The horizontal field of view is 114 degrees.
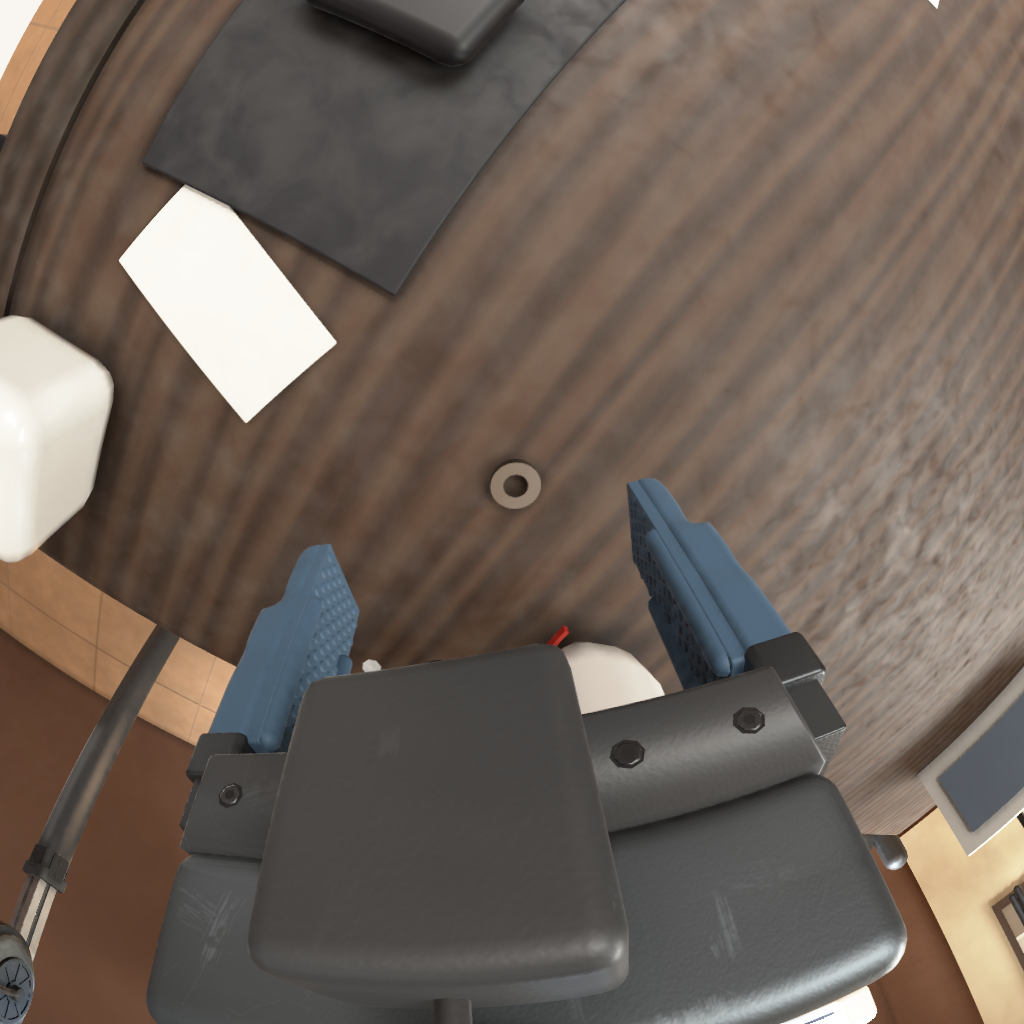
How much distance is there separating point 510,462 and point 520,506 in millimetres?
39

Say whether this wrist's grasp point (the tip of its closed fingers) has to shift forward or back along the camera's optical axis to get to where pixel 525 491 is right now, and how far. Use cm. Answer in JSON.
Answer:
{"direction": "forward", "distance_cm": 25.3}

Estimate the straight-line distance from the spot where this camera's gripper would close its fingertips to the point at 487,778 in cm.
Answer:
11.7

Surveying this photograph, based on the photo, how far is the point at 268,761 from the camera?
0.230 ft

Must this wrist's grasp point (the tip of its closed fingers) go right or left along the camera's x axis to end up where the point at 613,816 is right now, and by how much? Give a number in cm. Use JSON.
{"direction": "right", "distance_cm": 2.1}

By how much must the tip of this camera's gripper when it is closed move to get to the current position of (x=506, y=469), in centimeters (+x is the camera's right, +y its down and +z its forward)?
(0.4, -4.5, 24.0)

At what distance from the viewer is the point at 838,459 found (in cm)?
42.9

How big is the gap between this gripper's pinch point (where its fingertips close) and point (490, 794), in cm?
11.9

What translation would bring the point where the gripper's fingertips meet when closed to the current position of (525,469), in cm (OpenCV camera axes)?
(1.9, -4.5, 24.2)

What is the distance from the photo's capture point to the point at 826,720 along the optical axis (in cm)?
6.8

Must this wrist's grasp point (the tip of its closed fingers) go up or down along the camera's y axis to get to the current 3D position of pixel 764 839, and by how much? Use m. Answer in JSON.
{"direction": "down", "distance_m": 0.026}

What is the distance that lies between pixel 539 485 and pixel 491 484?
38 millimetres

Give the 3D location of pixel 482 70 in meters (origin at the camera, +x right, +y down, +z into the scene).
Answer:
(-0.020, -0.296, 0.257)

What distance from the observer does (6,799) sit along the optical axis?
0.93 m

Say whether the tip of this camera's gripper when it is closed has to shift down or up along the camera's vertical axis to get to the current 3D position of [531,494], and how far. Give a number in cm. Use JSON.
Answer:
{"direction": "up", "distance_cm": 2.6}

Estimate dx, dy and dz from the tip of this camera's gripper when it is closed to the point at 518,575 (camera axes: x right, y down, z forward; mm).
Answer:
(14, 44, 297)

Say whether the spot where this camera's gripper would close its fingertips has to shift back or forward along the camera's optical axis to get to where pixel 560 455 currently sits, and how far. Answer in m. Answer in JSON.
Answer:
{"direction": "forward", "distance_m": 0.247}

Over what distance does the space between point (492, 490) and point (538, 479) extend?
3.7 centimetres

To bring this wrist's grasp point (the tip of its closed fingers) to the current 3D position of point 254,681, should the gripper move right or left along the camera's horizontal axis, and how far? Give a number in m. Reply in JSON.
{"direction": "left", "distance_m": 0.048}

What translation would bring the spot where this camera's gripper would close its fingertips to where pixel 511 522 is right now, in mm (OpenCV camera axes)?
(8, -3, 272)
